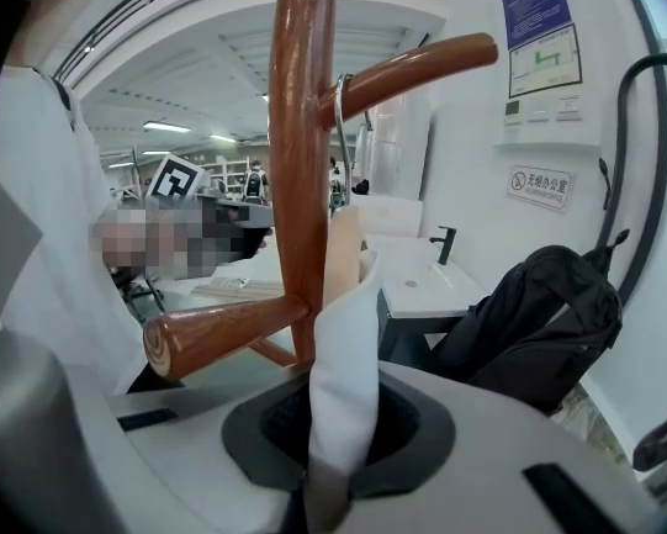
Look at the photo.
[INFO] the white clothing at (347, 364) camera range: 0.08 m.
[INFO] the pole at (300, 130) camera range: 0.09 m.
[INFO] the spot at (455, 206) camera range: 0.80 m.
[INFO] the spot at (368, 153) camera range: 1.21 m.
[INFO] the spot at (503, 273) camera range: 0.51 m.
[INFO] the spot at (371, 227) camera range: 1.18 m.
